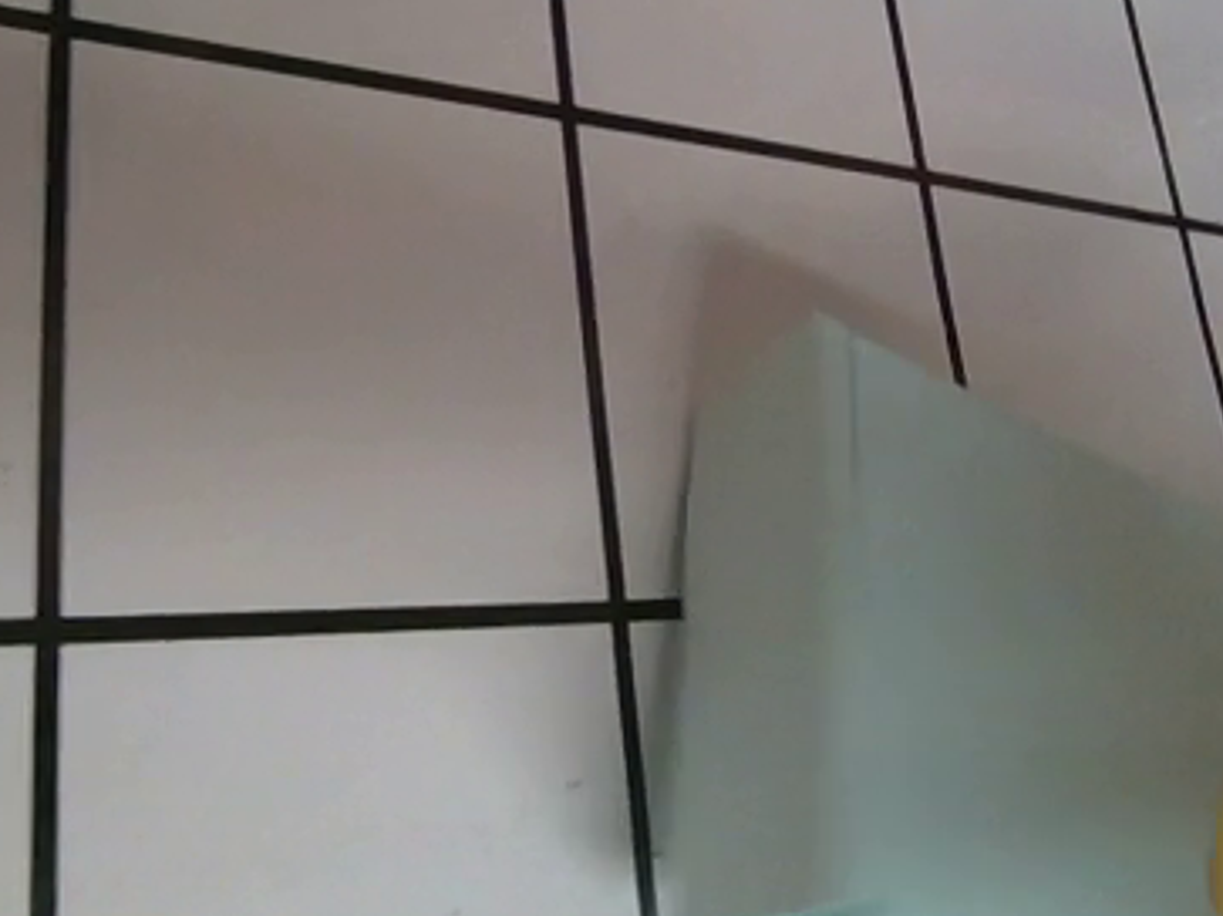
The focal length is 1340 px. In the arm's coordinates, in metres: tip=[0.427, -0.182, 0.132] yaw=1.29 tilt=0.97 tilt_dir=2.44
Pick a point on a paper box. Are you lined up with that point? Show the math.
Paper box: at (982, 759)
Going straight down, the gripper lands at: (119, 839)
Offset right in the picture ≈ 0.118 m
Offset up in the picture ≈ 0.012 m
Picture right, in the arm's axes = (cos(yaw), sin(yaw)) = (cos(1.29), sin(1.29)) = (0.277, 0.961)
Picture up, in the arm's axes = (-sin(yaw), cos(yaw)) = (-0.961, 0.277)
Move = offset right × picture right + offset up × picture up = 0.118 × (0.277, 0.961) + 0.012 × (-0.961, 0.277) = (0.021, 0.117) m
Goal = tip + move = (0.427, -0.182) + (0.021, 0.117) = (0.448, -0.065) m
Distance to move = √(0.021² + 0.117²) = 0.119 m
Lined up (within 0.02 m)? 0.119 ≥ 0.02, so no
